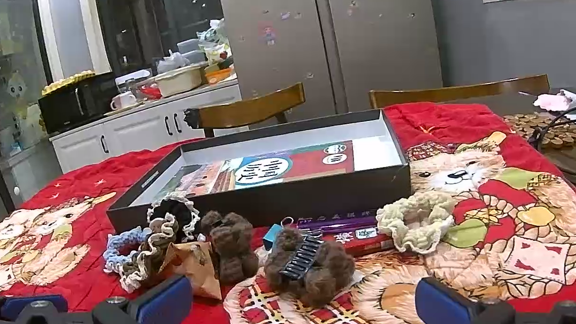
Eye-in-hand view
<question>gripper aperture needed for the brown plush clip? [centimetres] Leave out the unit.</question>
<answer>3</answer>
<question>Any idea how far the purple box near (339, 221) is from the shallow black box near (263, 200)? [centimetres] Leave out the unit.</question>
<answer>7</answer>
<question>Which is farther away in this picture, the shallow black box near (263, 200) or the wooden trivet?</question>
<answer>wooden trivet</answer>
